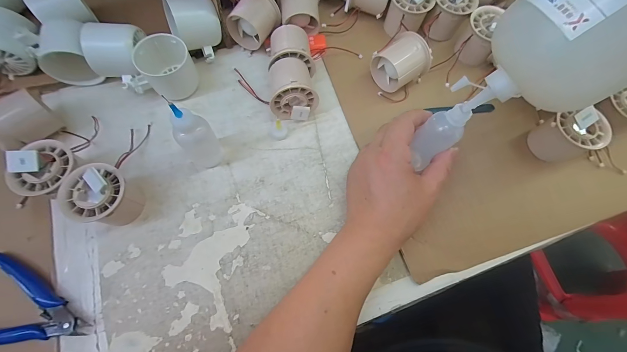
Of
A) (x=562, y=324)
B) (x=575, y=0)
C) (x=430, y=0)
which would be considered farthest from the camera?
(x=562, y=324)

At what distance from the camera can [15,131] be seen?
11.16 inches

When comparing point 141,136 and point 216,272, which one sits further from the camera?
point 141,136

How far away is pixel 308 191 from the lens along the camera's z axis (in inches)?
12.30

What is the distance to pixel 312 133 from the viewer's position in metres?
0.336

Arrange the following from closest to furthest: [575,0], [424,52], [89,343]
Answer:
[575,0] < [89,343] < [424,52]

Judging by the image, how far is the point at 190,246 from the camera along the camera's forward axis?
28.8 centimetres

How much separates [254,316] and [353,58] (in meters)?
0.331

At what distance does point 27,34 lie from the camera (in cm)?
30.3

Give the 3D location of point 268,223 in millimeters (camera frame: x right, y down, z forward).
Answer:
(-49, 52, 299)

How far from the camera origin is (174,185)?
0.998 ft

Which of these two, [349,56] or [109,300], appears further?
[349,56]

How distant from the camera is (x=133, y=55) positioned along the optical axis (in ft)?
0.986

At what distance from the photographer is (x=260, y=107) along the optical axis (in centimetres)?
34.4

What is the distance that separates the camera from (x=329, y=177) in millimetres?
319

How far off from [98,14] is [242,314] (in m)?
0.434

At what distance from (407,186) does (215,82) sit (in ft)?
0.892

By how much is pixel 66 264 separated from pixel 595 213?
581 mm

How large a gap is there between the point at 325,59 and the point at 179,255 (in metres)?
0.297

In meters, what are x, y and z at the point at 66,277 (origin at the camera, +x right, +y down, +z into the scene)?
(-0.247, 0.101, 0.272)

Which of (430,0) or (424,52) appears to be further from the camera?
(430,0)

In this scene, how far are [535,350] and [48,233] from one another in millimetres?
643

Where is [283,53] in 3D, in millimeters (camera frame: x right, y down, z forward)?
(-34, -141, 313)
